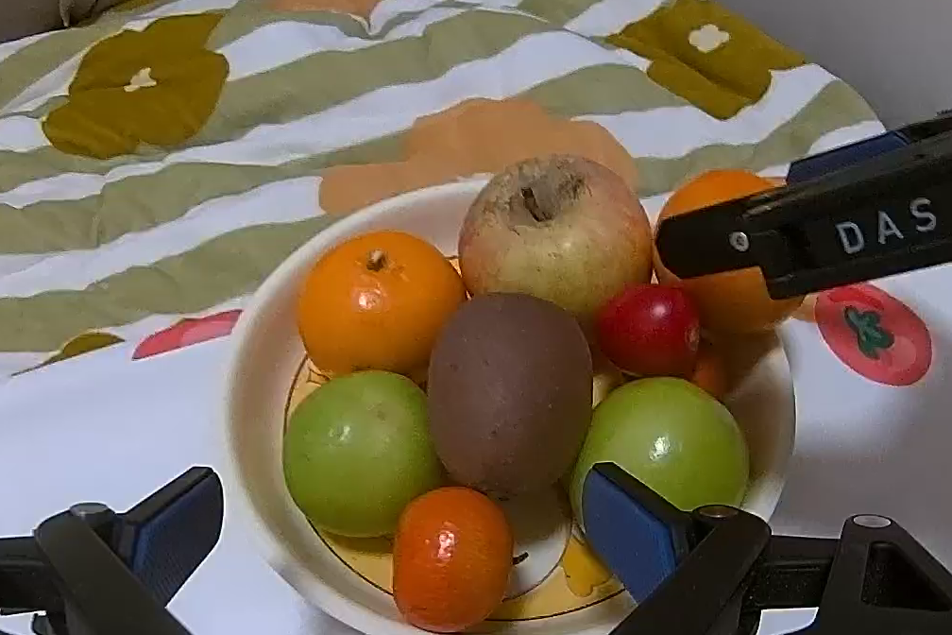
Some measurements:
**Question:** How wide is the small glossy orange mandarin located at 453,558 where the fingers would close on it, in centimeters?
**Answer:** About 3.2 centimeters.

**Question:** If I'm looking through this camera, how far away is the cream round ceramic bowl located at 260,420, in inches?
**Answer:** About 9.7 inches.

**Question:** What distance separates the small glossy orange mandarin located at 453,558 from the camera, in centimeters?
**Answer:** About 17.0 centimeters.

